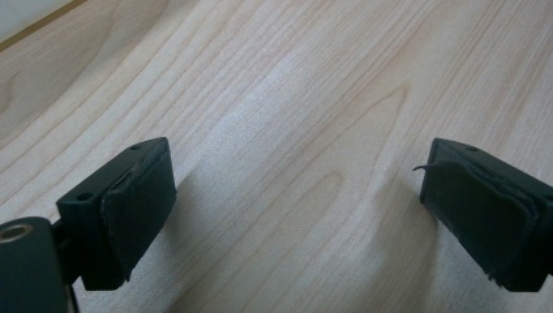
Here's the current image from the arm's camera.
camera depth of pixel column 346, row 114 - 112mm
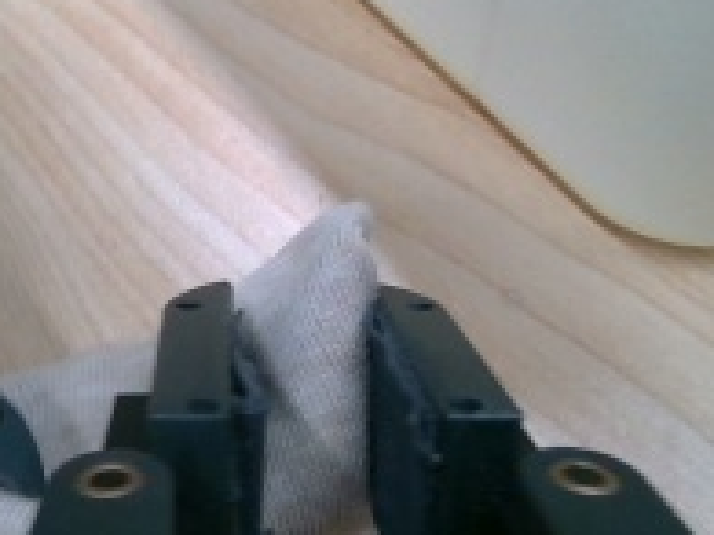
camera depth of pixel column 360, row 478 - 88mm
